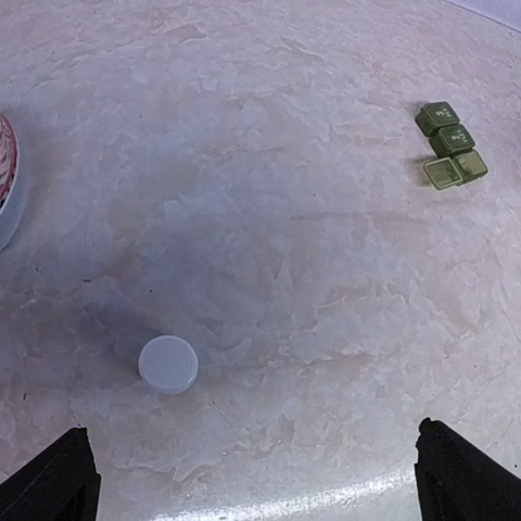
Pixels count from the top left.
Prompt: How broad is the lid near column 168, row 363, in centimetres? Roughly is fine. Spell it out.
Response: Three centimetres

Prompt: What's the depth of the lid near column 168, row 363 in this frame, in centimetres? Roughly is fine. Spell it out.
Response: Nineteen centimetres

